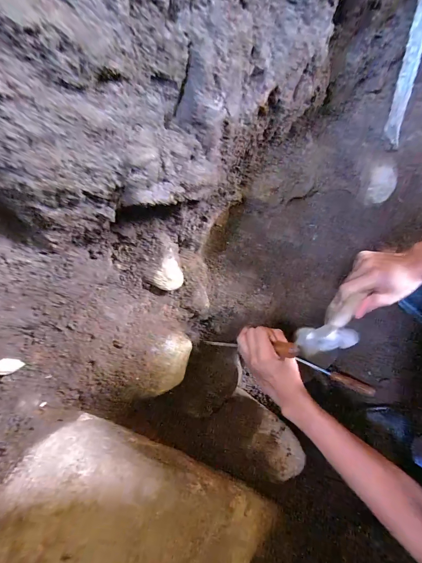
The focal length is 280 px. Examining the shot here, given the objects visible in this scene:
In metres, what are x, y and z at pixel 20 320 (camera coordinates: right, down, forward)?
(-0.244, 0.056, 0.384)

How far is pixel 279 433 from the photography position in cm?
40.7

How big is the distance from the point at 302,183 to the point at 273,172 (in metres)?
0.075

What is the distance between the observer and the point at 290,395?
0.392 metres

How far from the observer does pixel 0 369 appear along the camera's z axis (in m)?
0.355

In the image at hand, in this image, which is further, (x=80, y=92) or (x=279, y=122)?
(x=279, y=122)

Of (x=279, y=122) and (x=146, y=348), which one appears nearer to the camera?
(x=146, y=348)

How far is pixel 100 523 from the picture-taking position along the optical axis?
22.0cm

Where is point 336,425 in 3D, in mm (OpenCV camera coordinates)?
(181, 207, 352)

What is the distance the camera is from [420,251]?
0.379 metres

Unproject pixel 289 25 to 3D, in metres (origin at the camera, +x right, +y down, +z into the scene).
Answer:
(0.096, -0.291, 0.359)

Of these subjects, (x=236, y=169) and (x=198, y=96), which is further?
(x=236, y=169)

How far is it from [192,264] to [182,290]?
5.1cm

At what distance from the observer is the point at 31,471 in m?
0.248

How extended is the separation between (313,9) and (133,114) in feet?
0.809

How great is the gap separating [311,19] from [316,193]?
272 mm

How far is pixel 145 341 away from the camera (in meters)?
0.393

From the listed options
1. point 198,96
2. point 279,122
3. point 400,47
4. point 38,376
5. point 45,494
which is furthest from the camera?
point 400,47

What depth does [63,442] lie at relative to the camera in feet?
0.895

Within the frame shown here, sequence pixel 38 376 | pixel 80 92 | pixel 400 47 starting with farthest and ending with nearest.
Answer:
pixel 400 47 > pixel 38 376 > pixel 80 92

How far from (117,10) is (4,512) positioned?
0.410 m

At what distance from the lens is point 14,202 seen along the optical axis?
0.307 m

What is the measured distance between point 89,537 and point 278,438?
28.3 centimetres
